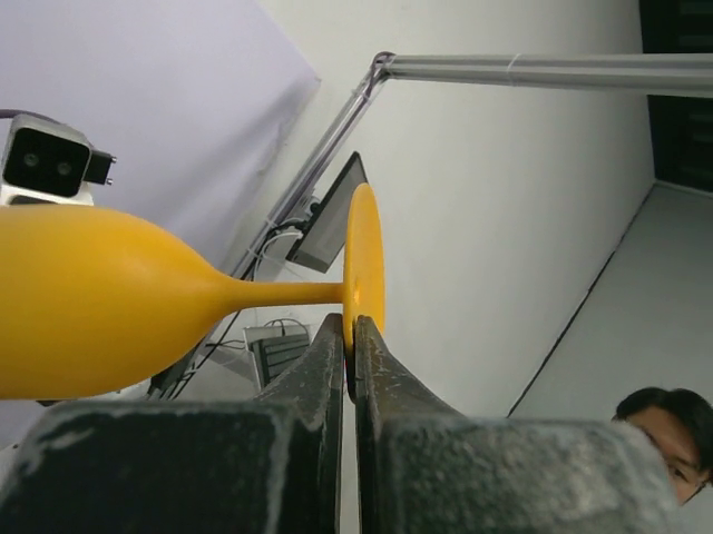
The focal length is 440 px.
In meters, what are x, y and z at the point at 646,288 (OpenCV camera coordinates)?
(1.617, 0.103, 2.398)

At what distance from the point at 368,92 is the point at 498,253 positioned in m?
1.097

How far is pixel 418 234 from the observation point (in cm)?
132.5

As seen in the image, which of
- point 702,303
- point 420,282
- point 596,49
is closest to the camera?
point 420,282

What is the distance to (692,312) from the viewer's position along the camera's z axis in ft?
7.381

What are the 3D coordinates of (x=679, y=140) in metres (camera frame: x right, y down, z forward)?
(1.906, -0.763, 2.540)

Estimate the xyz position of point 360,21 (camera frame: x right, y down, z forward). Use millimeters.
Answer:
(11, -532, 926)

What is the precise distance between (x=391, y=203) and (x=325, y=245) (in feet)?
1.362

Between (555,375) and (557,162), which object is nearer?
(557,162)

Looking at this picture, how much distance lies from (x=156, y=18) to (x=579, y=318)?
8.311ft

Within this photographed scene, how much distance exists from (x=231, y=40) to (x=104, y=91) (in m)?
0.229

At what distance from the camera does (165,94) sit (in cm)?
69.6

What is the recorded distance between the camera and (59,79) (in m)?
0.597

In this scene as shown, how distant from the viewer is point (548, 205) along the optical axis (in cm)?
189.1

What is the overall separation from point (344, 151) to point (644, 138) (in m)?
2.283

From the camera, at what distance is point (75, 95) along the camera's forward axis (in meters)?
0.614

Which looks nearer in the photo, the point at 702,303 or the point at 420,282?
the point at 420,282

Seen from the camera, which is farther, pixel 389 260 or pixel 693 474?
pixel 389 260

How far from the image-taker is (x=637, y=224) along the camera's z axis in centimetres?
256.4

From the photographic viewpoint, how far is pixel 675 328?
225.4 centimetres

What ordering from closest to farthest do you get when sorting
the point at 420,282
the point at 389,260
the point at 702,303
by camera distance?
1. the point at 389,260
2. the point at 420,282
3. the point at 702,303

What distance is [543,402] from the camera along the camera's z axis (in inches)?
95.05

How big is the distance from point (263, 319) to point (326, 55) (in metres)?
0.584
